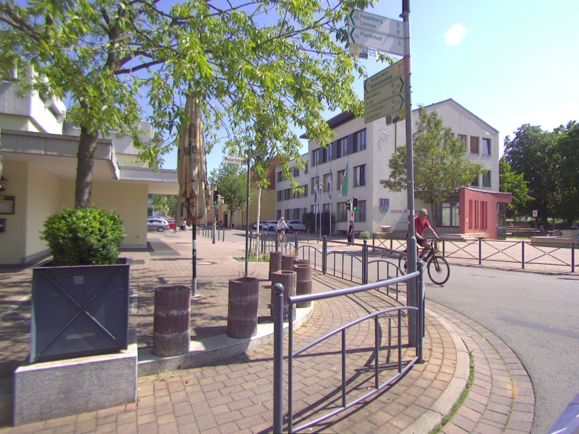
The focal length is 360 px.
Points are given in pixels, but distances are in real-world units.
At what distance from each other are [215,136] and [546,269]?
12.6 metres

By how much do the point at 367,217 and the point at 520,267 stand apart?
19.1 meters

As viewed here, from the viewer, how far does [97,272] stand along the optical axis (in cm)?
850

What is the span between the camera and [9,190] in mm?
9862

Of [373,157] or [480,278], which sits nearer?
[480,278]

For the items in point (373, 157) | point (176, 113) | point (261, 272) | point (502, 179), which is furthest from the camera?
point (502, 179)

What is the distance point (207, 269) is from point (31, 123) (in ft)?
21.1

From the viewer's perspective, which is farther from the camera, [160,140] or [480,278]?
[480,278]

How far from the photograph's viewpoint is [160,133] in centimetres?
803

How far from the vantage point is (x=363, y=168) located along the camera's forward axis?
1404 inches

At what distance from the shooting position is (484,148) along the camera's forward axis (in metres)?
36.7

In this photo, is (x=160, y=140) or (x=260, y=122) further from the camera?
(x=160, y=140)

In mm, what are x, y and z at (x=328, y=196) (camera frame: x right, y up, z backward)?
(3716, 1874, -34129)

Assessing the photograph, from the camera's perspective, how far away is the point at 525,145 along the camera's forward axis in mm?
47822

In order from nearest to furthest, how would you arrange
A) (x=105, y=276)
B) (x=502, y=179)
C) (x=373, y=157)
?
(x=105, y=276) < (x=373, y=157) < (x=502, y=179)

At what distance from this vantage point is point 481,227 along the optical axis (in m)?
32.4

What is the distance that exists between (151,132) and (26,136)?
8.50ft

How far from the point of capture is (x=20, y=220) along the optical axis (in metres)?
9.97

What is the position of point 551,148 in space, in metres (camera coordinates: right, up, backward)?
(33.48, 8.44, -44.61)

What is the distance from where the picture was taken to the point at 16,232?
992 centimetres

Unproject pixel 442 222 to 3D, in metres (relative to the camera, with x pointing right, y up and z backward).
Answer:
(14.61, -0.50, -33.68)

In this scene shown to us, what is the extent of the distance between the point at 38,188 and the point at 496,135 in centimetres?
4006

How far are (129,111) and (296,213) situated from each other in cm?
5223
